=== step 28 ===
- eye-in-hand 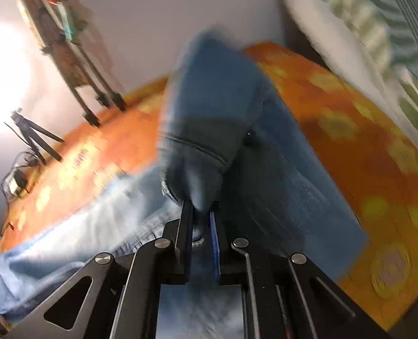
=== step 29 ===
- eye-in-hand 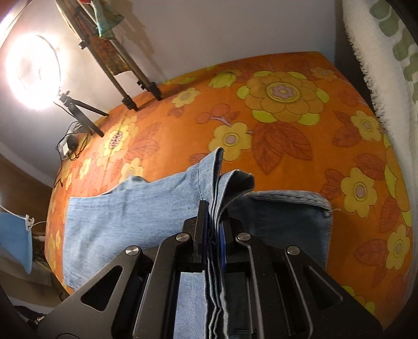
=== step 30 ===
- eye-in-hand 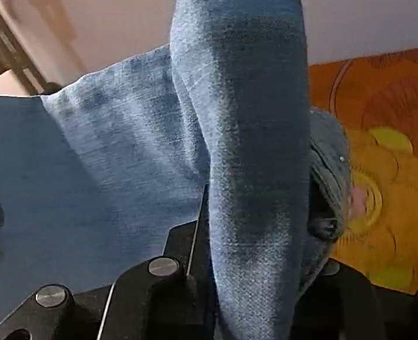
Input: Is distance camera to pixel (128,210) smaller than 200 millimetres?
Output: yes
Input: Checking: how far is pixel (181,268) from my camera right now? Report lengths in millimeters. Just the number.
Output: 84
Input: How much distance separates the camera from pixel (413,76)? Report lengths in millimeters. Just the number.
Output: 311
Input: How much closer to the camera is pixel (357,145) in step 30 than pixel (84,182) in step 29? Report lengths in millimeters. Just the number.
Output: 67
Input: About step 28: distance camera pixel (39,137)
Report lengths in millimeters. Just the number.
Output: 360
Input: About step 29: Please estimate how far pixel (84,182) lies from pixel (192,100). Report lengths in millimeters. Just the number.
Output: 377
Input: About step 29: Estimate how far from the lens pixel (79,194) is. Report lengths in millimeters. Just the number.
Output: 345
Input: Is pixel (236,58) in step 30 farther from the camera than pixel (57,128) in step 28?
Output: no
